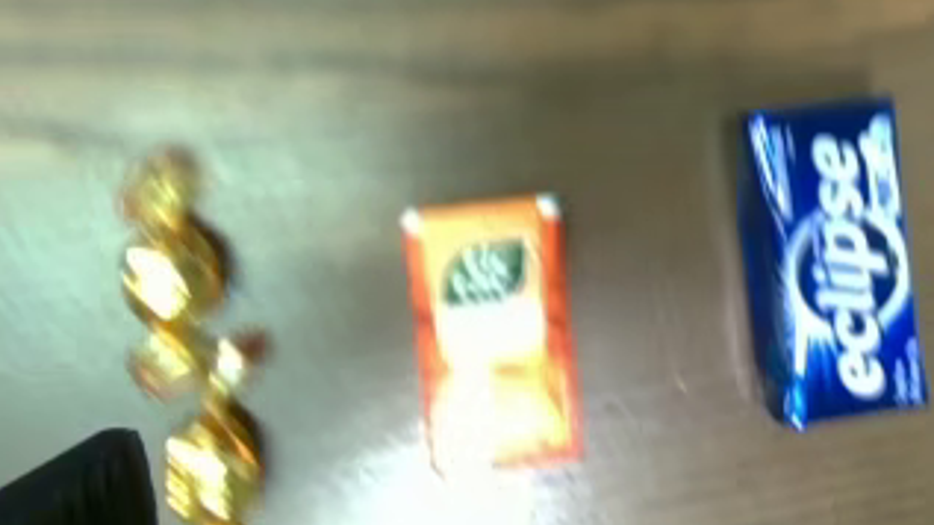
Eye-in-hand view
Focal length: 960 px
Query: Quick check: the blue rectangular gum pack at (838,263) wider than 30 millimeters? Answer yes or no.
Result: Yes
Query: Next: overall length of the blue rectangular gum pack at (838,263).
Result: Roughly 76 millimeters.
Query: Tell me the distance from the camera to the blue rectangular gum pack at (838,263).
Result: It's roughly 233 millimeters from the lens.
